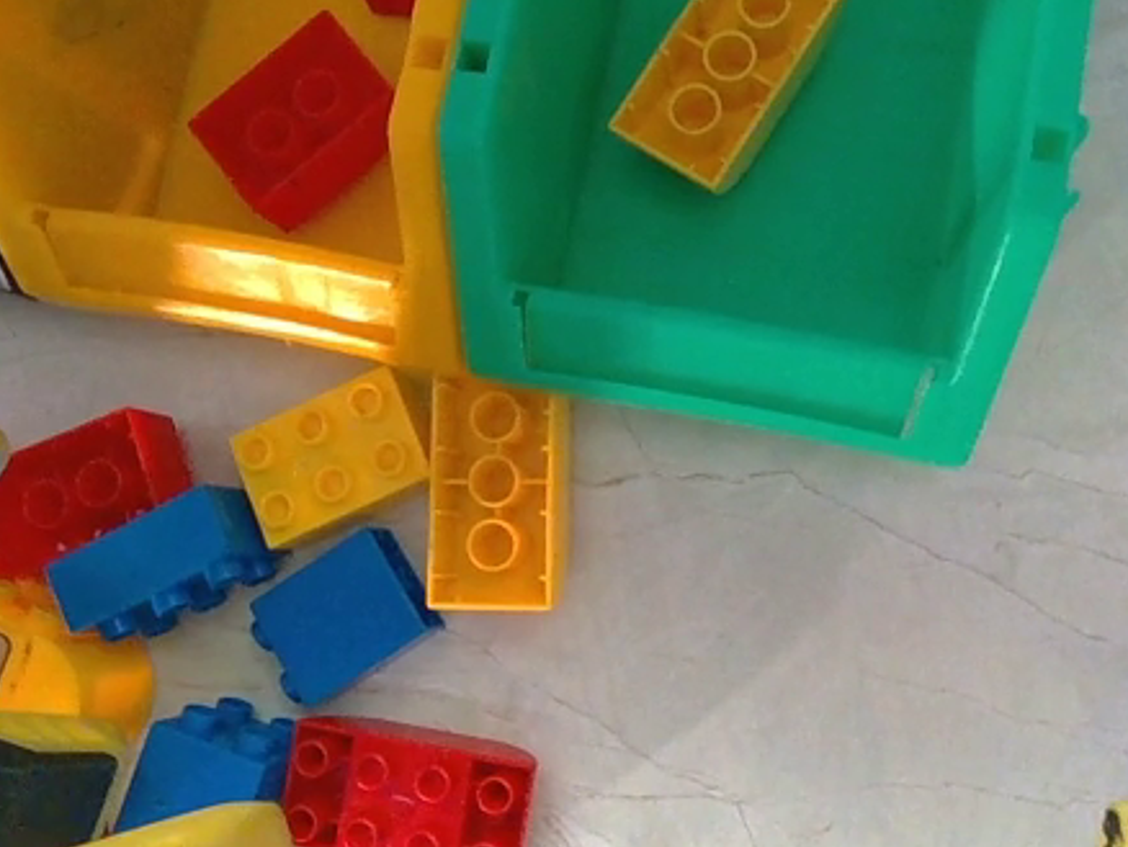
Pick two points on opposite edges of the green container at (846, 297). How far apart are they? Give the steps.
Actual size ≈ 12.0 cm
Edges: (448, 91), (1070, 163)
Size in pixels = √((1070 - 448)² + (163 - 91)²) = 626 px
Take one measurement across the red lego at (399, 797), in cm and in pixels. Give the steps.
Actual size ≈ 6.2 cm
Edges: (290, 776), (525, 821)
Size in pixels = √((525 - 290)² + (821 - 776)²) = 239 px
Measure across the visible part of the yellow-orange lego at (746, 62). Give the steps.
Actual size ≈ 3.4 cm
Edges: (677, 18), (794, 93)
Size in pixels = √((794 - 677)² + (93 - 18)²) = 139 px
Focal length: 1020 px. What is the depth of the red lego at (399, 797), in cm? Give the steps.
Distance from the camera = focal length · actual size / size in pixels = 1020 · 6.2 / 239 = 26.5 cm
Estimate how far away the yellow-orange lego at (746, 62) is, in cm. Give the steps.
Distance from the camera = focal length · actual size / size in pixels = 1020 · 3.4 / 139 = 24.9 cm
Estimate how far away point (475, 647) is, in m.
0.272
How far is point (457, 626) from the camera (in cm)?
27.3
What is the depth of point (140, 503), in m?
0.265
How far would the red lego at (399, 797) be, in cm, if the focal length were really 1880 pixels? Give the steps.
Distance from the camera = focal length · actual size / size in pixels = 1880 · 6.2 / 239 = 48.8 cm
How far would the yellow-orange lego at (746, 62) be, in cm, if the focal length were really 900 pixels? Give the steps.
Distance from the camera = focal length · actual size / size in pixels = 900 · 3.4 / 139 = 22.0 cm
